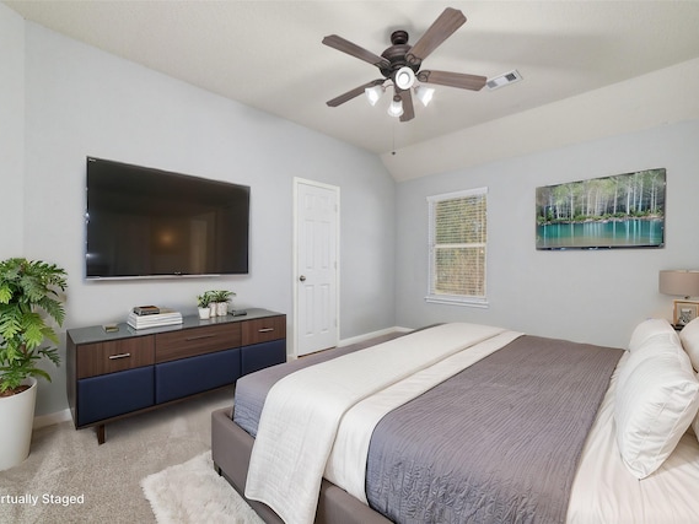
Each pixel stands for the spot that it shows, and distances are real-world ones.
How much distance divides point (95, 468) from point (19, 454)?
0.45 meters

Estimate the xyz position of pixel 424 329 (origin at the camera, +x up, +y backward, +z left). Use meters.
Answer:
(-0.54, -2.59, -0.60)

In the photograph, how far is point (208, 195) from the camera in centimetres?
318

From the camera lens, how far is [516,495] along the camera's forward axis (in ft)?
2.90

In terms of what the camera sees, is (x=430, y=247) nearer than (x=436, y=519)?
No

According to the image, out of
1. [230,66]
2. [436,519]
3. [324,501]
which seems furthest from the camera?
[230,66]

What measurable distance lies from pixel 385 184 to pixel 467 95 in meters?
2.11

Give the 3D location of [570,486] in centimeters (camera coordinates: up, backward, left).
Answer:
(-61, -86, -60)

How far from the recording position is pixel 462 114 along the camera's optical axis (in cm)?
359

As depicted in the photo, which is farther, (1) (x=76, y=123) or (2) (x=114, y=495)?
(1) (x=76, y=123)

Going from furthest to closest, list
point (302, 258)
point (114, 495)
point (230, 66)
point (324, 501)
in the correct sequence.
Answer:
point (302, 258)
point (230, 66)
point (114, 495)
point (324, 501)

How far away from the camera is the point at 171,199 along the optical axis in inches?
116

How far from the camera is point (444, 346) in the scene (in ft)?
6.78

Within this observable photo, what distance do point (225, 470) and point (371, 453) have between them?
978mm

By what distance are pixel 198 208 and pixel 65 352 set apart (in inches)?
58.0

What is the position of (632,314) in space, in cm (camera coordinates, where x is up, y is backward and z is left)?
(-54, -324, -290)

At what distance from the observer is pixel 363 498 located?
3.81 feet

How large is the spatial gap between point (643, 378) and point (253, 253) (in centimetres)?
326

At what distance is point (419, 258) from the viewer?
505 centimetres

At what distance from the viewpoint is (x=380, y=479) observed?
1.13 metres

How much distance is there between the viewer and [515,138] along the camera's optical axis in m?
3.81

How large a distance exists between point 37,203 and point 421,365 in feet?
9.26

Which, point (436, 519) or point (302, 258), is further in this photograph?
point (302, 258)
